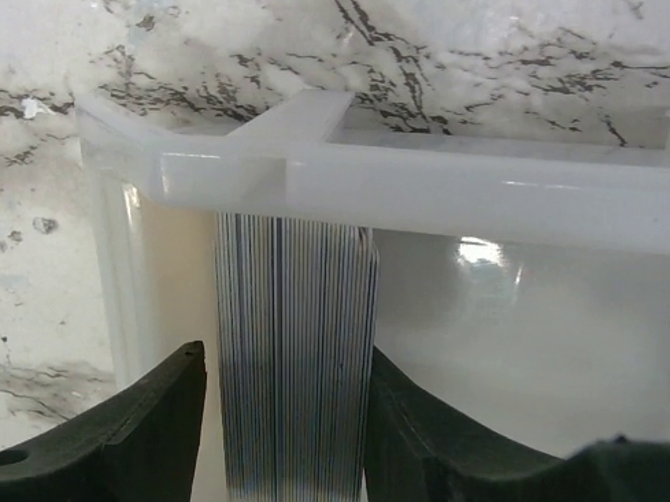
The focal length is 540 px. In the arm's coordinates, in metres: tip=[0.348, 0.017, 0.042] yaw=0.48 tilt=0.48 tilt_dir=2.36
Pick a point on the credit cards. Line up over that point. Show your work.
Credit cards: at (295, 296)
Where the gripper would land: (277, 354)
Error right in the image ≈ 0.010 m
Error up in the image ≈ 0.028 m
Image right, in the arm's axes = (cos(yaw), sin(yaw)) = (cos(0.48), sin(0.48)) = (0.887, 0.462)
Image up, in the arm's axes = (-sin(yaw), cos(yaw)) = (-0.462, 0.887)
Move = error right × image right + error up × image up = 0.010 × (0.887, 0.462) + 0.028 × (-0.462, 0.887) = (-0.004, 0.029) m
New position = tip + move = (0.348, 0.017) + (-0.004, 0.029) = (0.344, 0.046) m
Distance to move = √((-0.004)² + 0.029²) = 0.029 m
Already lined up (within 0.02 m)? 0.029 ≥ 0.02, so no
